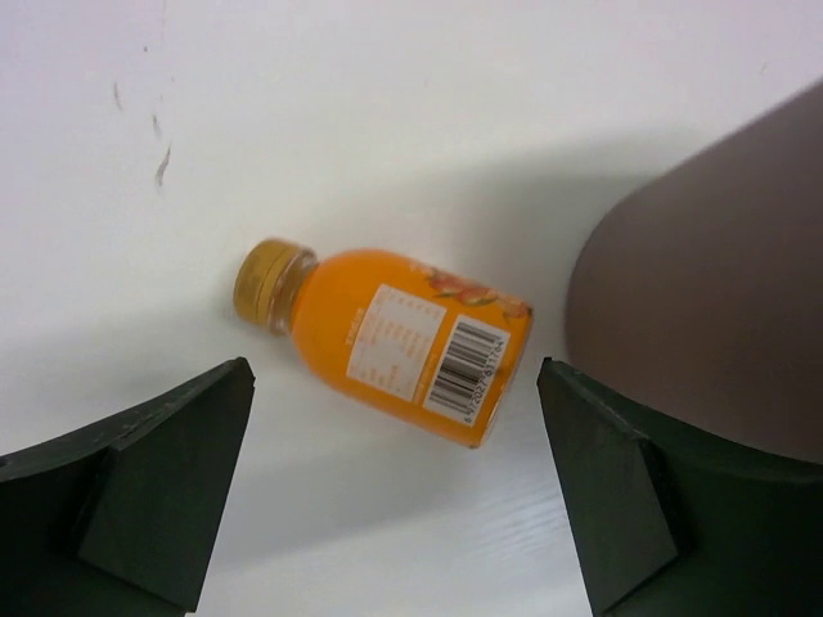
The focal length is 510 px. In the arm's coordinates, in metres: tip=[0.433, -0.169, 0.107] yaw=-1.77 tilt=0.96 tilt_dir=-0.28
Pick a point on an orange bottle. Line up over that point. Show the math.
Orange bottle: pixel (418, 341)
Where the gripper would land: (388, 369)
Error right in the picture ≈ 0.009 m
Error up in the picture ≈ 0.010 m
Picture right, in the arm's axes = (cos(yaw), sin(yaw)) = (cos(-1.77), sin(-1.77)) = (-0.198, -0.980)
Picture up, in the arm's axes = (-sin(yaw), cos(yaw)) = (0.980, -0.198)
Move = error right × picture right + error up × picture up = 0.009 × (-0.198, -0.980) + 0.010 × (0.980, -0.198) = (0.008, -0.011) m
New position = tip + move = (0.433, -0.169) + (0.008, -0.011) = (0.441, -0.180) m
Distance to move = √(0.008² + (-0.011)²) = 0.014 m
Lined up before moving (within 0.02 m)? 0.014 < 0.02, so yes
